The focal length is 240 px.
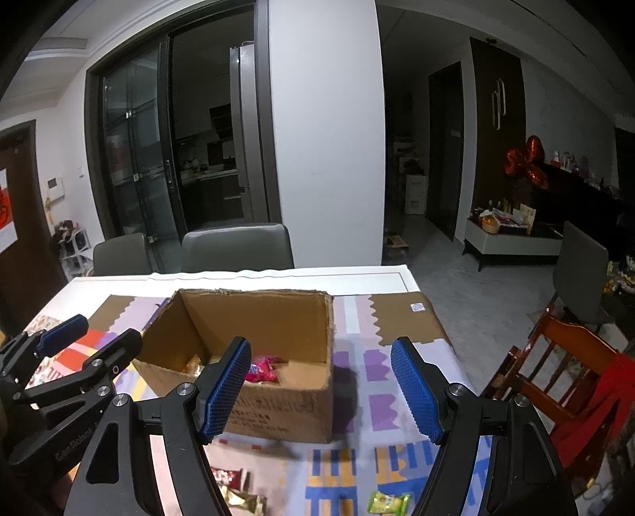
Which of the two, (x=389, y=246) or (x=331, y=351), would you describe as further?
(x=389, y=246)

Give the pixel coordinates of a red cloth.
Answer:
(603, 410)

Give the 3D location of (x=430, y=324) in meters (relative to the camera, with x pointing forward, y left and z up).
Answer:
(0.449, -0.218, -0.102)

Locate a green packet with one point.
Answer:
[387,504]

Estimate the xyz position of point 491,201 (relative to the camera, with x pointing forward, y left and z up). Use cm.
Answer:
(188.5, -164.4, 69.3)

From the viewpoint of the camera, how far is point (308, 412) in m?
0.21

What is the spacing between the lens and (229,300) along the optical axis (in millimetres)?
326

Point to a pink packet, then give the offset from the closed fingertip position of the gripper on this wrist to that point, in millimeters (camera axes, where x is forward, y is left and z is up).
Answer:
(260, 371), offset (211, 92, -111)

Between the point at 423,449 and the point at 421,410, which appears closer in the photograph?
the point at 421,410

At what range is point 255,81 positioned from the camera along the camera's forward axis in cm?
101.5

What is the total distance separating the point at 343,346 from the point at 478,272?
6.849 feet

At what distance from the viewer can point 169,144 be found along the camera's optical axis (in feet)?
3.93

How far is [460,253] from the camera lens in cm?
227.2

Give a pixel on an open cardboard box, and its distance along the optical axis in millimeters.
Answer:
(254, 330), 349 millimeters

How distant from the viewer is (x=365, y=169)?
4.037 ft

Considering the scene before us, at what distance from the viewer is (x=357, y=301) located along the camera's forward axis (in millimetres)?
535

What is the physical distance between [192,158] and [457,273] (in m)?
3.96

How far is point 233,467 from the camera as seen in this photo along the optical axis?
9.05 inches

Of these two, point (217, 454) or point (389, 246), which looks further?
point (389, 246)

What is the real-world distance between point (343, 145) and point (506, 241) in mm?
1699

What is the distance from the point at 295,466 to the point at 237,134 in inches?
65.76
